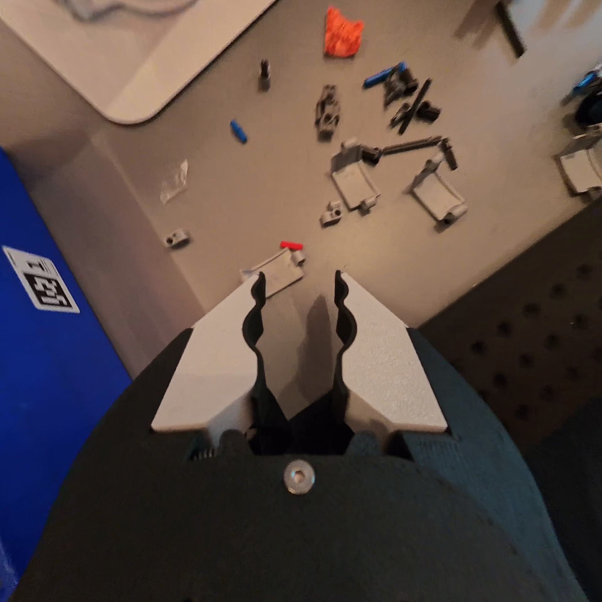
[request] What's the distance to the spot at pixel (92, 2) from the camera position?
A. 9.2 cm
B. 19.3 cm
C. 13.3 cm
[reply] B
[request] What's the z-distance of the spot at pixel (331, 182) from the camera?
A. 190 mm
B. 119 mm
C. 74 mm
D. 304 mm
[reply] A
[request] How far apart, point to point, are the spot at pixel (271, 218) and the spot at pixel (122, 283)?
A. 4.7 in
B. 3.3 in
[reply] A
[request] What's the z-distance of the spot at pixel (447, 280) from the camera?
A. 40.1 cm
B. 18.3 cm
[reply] B
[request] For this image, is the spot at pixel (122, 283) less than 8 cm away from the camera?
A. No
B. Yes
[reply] A
